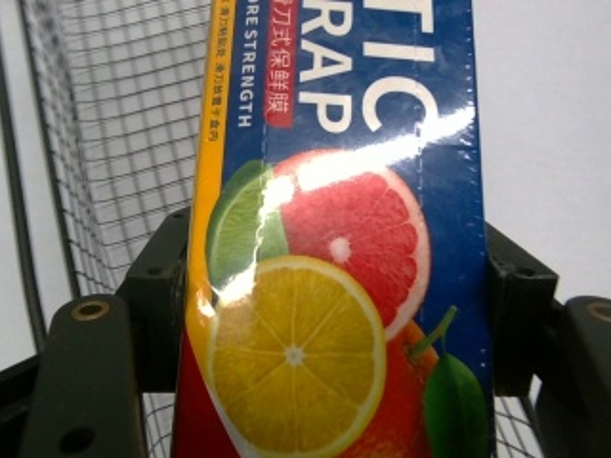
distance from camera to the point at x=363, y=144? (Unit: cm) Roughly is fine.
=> Somewhere near 8 cm.
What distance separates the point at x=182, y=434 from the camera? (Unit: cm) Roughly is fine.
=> It's roughly 7 cm from the lens.
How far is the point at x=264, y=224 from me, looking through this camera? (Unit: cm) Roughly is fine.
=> Its depth is about 7 cm.
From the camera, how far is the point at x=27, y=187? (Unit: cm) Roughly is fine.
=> 24 cm from the camera.
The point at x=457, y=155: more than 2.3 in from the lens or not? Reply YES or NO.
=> YES
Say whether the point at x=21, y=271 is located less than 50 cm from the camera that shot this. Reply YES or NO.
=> YES
